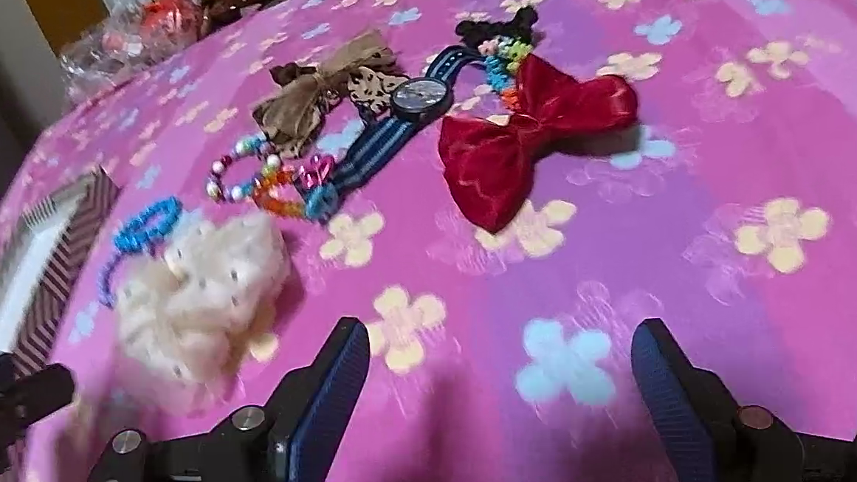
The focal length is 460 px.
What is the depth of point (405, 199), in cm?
23.9
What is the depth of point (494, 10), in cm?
38.9
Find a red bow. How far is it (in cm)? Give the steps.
Pixel: (486, 159)
Edges: (451, 190), (590, 79)
Span in pixels = √((590 - 451)² + (190 - 79)²) = 178 px
True span ≈ 9.3 cm
Depth = focal length · true span / span in pixels = 460 · 9.3 / 178 = 24.0 cm
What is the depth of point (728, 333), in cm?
14.9
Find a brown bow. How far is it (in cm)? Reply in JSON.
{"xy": [289, 119], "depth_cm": 29.7}
